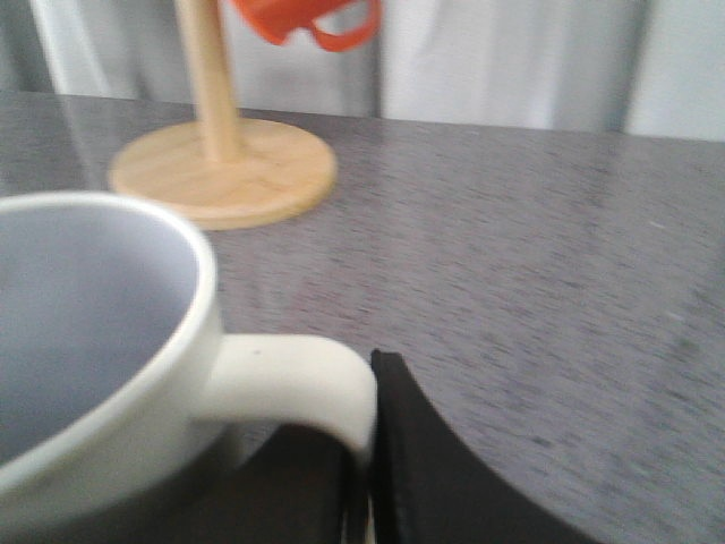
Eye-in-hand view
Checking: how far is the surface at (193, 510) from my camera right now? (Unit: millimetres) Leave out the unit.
62
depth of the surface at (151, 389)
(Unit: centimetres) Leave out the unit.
6.8
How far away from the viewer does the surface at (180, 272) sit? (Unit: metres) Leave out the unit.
0.099
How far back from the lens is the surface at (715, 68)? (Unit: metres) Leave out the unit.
0.380
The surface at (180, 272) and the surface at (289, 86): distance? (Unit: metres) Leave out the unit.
0.374
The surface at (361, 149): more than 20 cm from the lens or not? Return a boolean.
true
